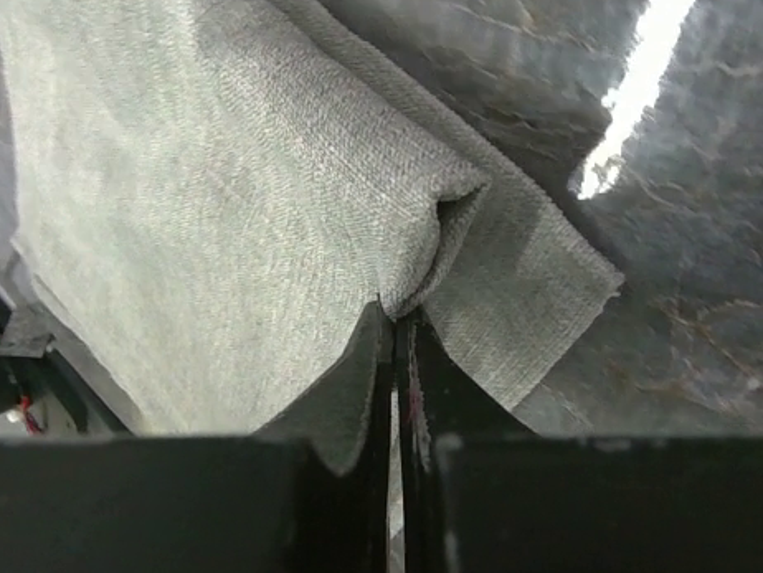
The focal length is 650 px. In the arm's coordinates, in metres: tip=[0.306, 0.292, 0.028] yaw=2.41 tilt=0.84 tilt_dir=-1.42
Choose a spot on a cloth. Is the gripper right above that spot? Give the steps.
Cloth: at (238, 177)
Where the gripper would land: (438, 295)
Offset right in the picture ≈ -0.061 m
Offset up in the picture ≈ 0.022 m
Picture right, in the arm's axes = (cos(yaw), sin(yaw)) = (cos(2.41), sin(2.41)) = (-0.744, 0.668)
Picture up, in the arm's axes = (-sin(yaw), cos(yaw)) = (-0.668, -0.744)
Move = offset right · picture right + offset up · picture up = -0.061 · (-0.744, 0.668) + 0.022 · (-0.668, -0.744) = (0.031, -0.057) m
New position = tip + move = (0.306, 0.292) + (0.031, -0.057) = (0.337, 0.235) m
Distance to move = √(0.031² + (-0.057)²) = 0.065 m
Lined up (within 0.02 m)? 0.065 ≥ 0.02, so no
